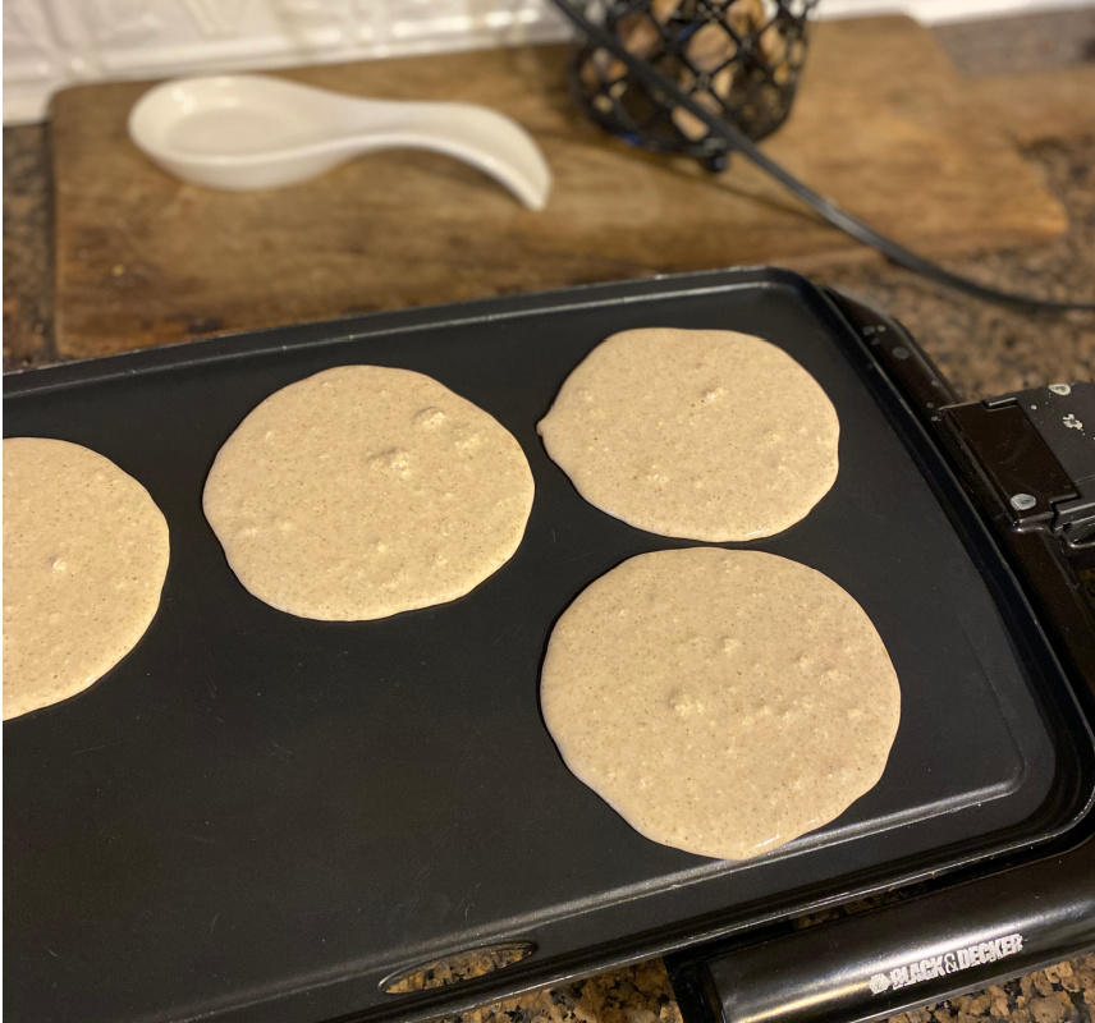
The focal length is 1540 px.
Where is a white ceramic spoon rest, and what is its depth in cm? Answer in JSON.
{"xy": [317, 132], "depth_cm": 80.7}
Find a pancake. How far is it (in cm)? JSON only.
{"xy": [719, 698], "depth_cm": 58.9}
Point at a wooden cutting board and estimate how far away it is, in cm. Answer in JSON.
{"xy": [482, 233], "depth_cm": 79.0}
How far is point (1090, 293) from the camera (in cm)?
81.0
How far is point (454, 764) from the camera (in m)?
0.573
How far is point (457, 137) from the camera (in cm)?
79.7
